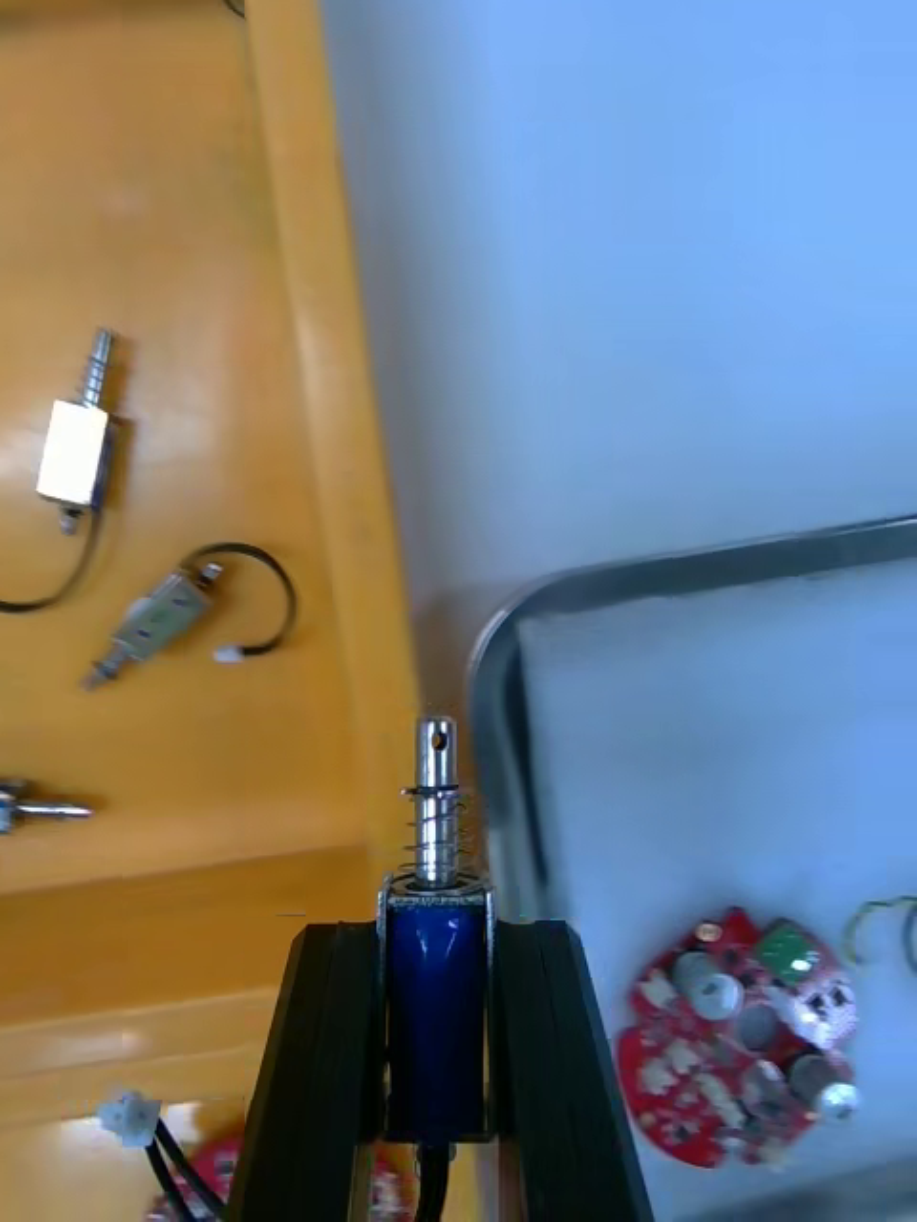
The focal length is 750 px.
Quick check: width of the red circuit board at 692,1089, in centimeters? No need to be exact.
I'd say 9 cm.

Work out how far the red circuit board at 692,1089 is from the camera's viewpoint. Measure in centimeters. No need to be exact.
26 cm, roughly.

